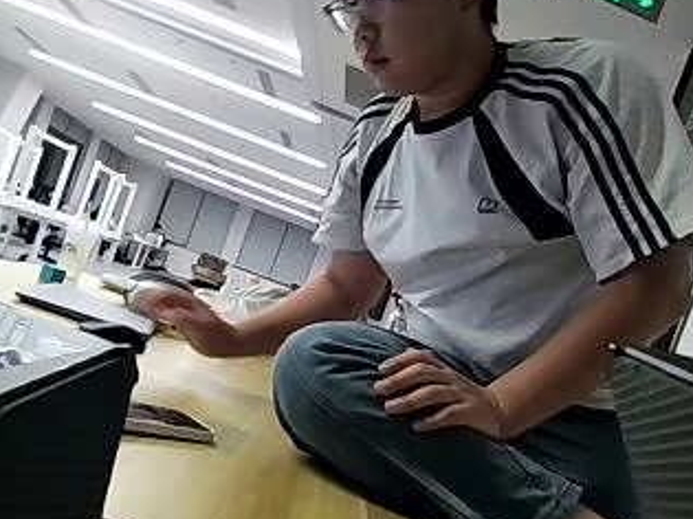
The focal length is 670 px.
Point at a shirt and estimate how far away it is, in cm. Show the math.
Pixel: (500, 207)
Endpoints: (385, 271), (660, 92)
Span in pixels = √((660 − 385)² + (271 − 92)²) = 328 px
Actual span ≈ 42.0 cm
Distance = focal length × actual span ÷ span in pixels = 670 × 42.0 ÷ 328 = 85.8 cm
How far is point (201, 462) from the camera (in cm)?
62.9
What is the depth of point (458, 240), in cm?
89.0
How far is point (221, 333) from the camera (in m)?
0.960
